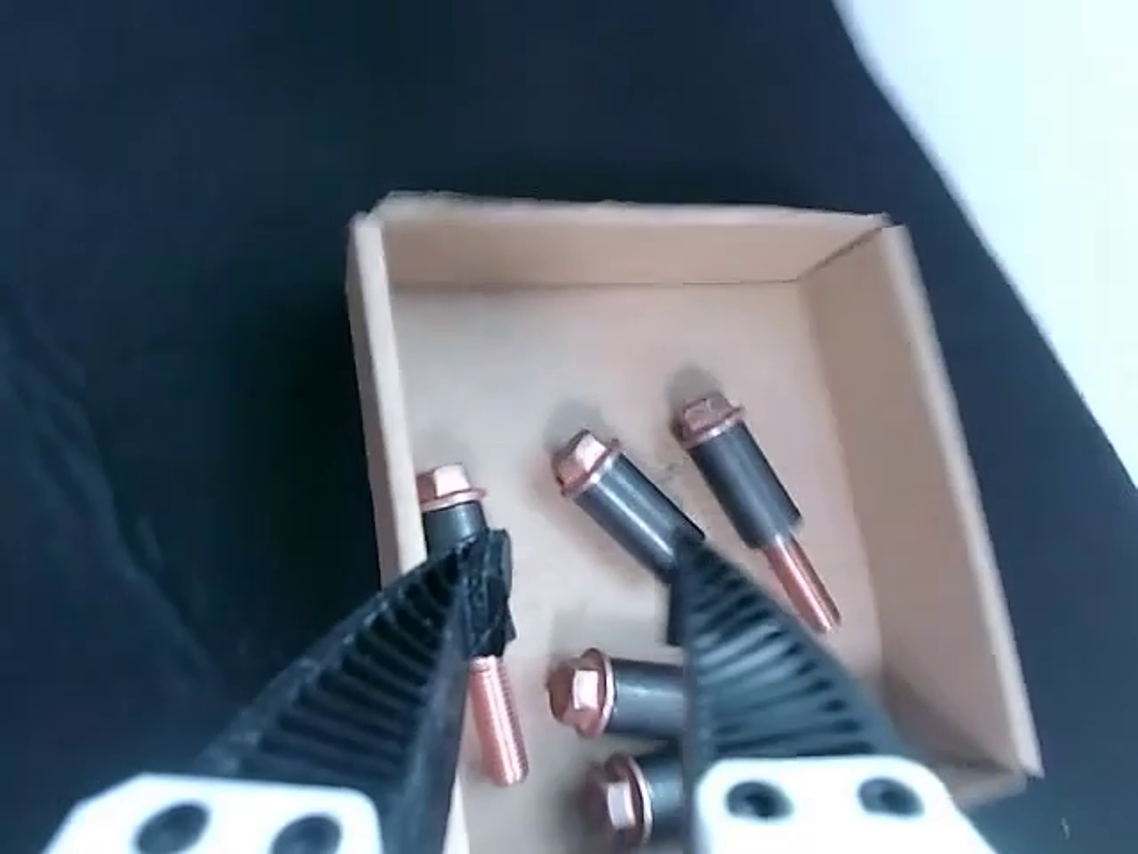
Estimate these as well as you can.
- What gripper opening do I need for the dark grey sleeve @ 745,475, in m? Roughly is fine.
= 0.02
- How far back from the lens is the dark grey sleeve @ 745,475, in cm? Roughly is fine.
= 24
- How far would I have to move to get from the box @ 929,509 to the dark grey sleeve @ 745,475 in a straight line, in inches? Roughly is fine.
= 2
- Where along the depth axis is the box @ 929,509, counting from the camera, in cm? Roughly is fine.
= 24
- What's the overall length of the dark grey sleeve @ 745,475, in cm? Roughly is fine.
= 4
